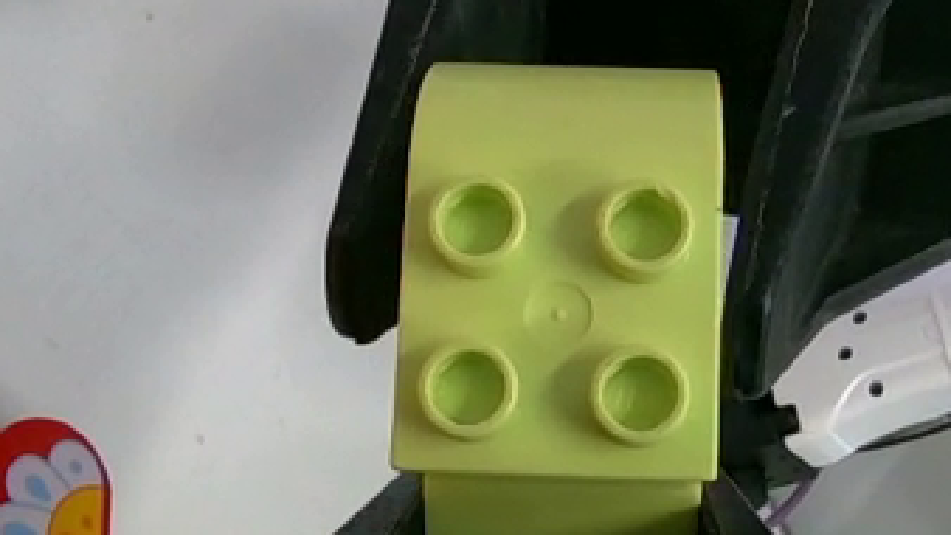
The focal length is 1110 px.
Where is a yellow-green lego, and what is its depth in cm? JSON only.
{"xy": [561, 257], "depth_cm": 11.5}
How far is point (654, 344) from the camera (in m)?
0.113
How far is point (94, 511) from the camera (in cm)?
28.9
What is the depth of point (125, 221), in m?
0.371
